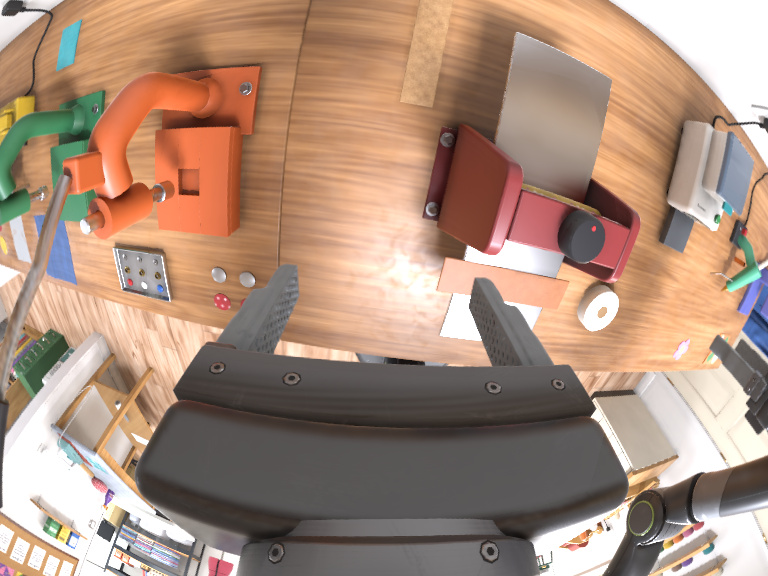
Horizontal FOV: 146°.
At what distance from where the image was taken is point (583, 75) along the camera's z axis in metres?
0.201

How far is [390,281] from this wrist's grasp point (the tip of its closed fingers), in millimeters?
262

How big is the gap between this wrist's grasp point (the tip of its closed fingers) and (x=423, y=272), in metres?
0.261

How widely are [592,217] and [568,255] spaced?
0.114ft

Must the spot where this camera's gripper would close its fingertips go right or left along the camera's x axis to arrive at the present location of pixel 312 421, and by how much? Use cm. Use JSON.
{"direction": "left", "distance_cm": 1.7}

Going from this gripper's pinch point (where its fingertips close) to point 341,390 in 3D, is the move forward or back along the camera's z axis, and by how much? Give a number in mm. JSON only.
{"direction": "back", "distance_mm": 96}

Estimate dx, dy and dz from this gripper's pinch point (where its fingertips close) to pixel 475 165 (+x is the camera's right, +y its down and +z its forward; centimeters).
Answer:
(8.3, -11.1, 8.8)

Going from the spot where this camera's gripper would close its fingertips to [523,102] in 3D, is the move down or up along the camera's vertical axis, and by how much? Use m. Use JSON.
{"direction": "up", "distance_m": 0.171}

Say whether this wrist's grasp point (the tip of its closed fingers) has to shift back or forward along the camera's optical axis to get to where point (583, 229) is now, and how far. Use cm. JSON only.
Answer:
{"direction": "forward", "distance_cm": 1.9}

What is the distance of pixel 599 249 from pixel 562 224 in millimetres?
37

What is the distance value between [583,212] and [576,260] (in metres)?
0.037

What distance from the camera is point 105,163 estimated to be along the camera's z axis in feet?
0.510

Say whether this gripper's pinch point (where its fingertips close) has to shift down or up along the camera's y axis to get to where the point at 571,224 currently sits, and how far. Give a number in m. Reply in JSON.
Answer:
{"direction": "up", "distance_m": 0.045}

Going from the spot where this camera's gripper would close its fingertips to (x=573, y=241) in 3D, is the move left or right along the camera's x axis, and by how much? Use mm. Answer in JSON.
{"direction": "right", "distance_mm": 136}

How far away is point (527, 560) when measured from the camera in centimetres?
3.2

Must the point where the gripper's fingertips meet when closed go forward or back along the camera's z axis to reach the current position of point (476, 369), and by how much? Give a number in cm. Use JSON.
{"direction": "back", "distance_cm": 8.7}

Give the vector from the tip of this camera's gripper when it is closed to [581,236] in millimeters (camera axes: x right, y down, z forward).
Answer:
(143, -37, 21)

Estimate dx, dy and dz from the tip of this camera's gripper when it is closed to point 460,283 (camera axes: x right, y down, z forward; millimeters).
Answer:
(80, -4, 147)

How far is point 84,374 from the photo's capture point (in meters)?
1.370

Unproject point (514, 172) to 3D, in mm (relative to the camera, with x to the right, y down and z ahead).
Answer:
(90, -79, 184)
